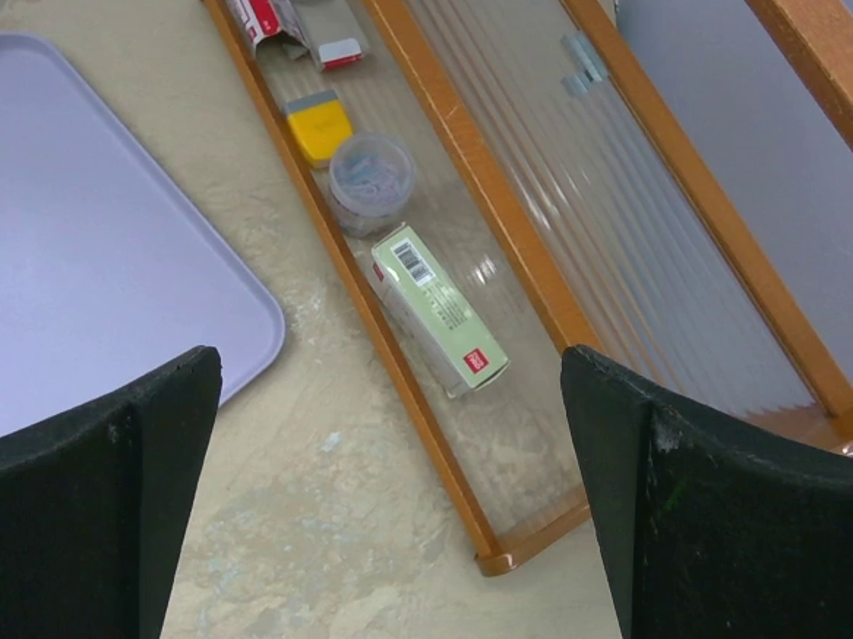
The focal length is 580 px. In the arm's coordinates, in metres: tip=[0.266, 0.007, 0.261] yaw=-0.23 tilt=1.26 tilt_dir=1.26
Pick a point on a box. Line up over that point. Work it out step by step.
Box: pixel (408, 280)
Where the gripper would land: (303, 451)
Error right in the image: about 0.057 m
Error up in the image: about 0.103 m
Image right, in the arm's axes = (cos(yaw), sin(yaw)) = (cos(-0.23), sin(-0.23)) = (0.974, -0.228)
Image up, in the arm's axes = (-sin(yaw), cos(yaw)) = (0.228, 0.974)
Move = error right * image right + error up * image up = 0.057 * (0.974, -0.228) + 0.103 * (0.228, 0.974) = (0.079, 0.087) m
Goal = tip + move = (0.266, 0.007) + (0.079, 0.087) = (0.345, 0.094) m
Distance to move = sqrt(0.079^2 + 0.087^2) = 0.118 m
Lined up to begin with (within 0.02 m)? 0.118 >= 0.02, so no
